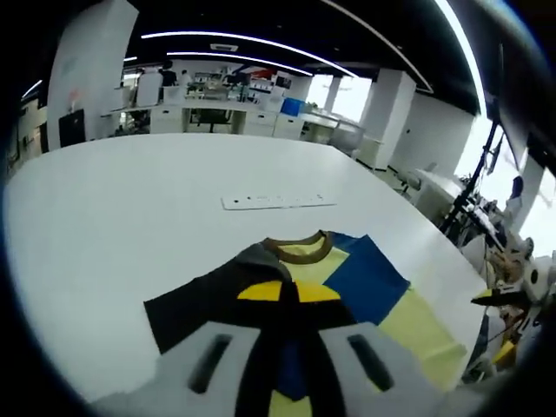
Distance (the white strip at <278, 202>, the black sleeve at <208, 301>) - 28.7 cm.
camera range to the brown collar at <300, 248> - 32.1 cm.
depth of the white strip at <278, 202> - 43.9 cm.
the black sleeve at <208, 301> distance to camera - 19.4 cm.
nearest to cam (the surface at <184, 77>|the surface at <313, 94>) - The surface at <184, 77>.
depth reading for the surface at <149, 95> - 132.0 cm.
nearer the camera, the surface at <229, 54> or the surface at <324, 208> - The surface at <324, 208>.
